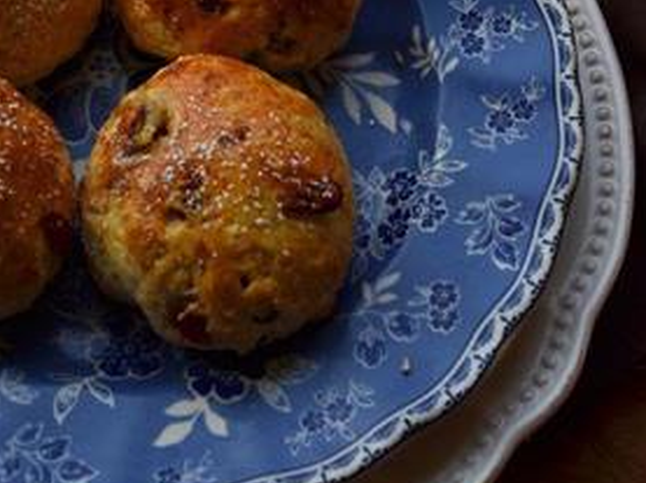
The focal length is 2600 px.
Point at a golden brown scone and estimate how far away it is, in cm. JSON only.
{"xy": [220, 206], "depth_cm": 64.0}
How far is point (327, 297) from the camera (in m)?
0.65
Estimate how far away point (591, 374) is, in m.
0.67
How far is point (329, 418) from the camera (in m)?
0.64
